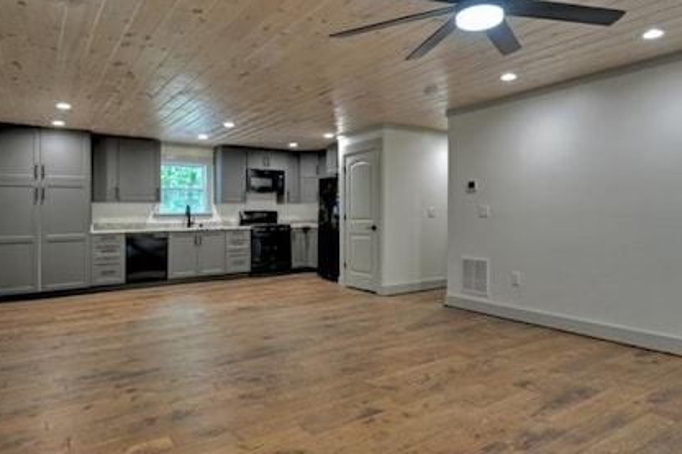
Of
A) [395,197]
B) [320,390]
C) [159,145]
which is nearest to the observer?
[320,390]

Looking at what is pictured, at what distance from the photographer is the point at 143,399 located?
3.01 metres

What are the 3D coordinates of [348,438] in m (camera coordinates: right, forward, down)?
(0.04, 2.43, 1.06)

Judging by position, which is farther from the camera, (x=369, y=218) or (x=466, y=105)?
(x=369, y=218)

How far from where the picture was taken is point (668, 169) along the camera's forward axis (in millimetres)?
3680

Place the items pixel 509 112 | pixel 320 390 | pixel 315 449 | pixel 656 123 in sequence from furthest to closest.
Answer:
pixel 509 112 → pixel 656 123 → pixel 320 390 → pixel 315 449

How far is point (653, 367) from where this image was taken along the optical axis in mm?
3372

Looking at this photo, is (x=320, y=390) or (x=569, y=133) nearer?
(x=320, y=390)

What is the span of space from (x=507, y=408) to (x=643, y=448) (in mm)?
691

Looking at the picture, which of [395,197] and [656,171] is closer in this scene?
[656,171]

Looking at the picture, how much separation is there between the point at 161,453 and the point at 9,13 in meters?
2.69

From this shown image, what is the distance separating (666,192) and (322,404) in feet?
10.4

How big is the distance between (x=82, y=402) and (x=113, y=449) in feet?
2.43

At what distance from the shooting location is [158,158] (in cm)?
772

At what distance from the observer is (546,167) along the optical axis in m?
4.58

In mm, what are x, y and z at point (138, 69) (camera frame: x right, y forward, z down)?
(-1672, 4027, -1313)

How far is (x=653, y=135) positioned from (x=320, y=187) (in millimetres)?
5264

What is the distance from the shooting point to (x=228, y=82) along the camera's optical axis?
4364mm

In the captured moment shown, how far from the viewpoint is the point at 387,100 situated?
16.5 ft

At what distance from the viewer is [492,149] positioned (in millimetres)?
5099

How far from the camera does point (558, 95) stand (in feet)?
14.6

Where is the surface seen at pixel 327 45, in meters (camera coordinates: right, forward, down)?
(-0.09, 3.37, -1.30)

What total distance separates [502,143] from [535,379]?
2689 mm
